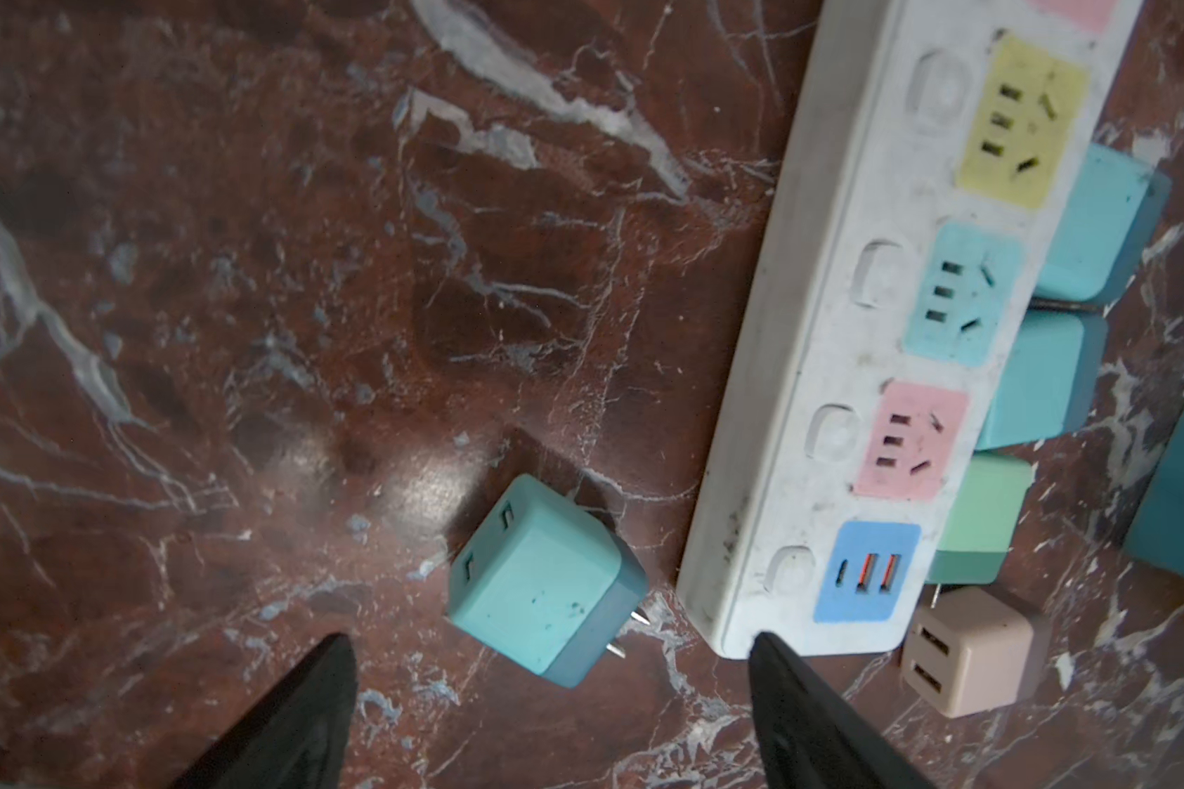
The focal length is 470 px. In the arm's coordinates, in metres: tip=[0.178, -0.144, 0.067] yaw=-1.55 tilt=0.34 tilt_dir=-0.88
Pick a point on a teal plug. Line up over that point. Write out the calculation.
Teal plug: pixel (547, 576)
Spot straight below the gripper: (518, 561)
Error right in the image ≈ 0.008 m
Error up in the image ≈ -0.005 m
Image right, in the arm's axes = (cos(yaw), sin(yaw)) = (cos(-1.55), sin(-1.55)) = (0.021, -1.000)
Image up, in the arm's axes = (-sin(yaw), cos(yaw)) = (1.000, 0.021)
Move = error right × image right + error up × image up = 0.008 × (0.021, -1.000) + (-0.005) × (1.000, 0.021) = (-0.005, -0.008) m
Goal = tip + move = (0.178, -0.144) + (-0.005, -0.008) = (0.173, -0.152) m
Length of the move = √((-0.005)² + (-0.008)²) = 0.009 m
Lined up to begin with (within 0.02 m)? 0.009 < 0.02, so yes
